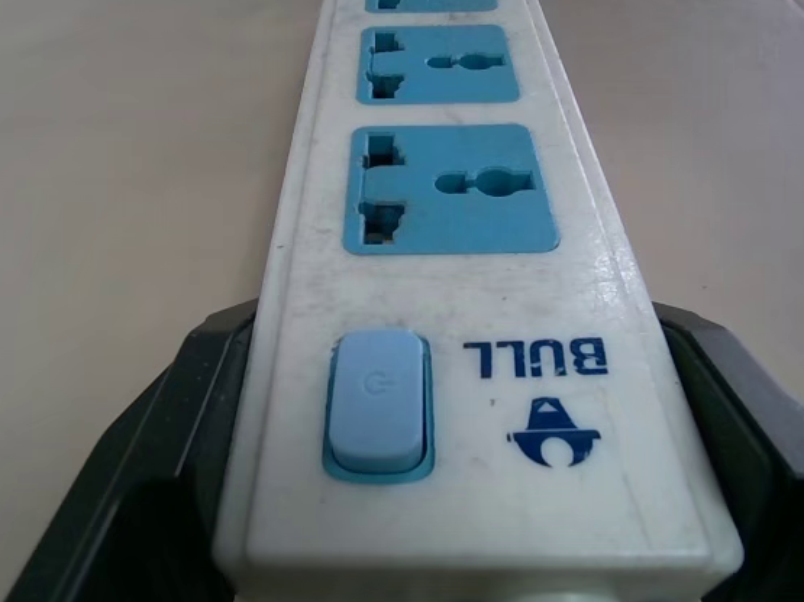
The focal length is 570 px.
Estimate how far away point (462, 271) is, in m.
0.08
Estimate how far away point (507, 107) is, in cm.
10.8
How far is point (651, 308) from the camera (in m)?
0.08
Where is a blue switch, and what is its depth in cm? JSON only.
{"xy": [378, 405], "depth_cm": 6.5}
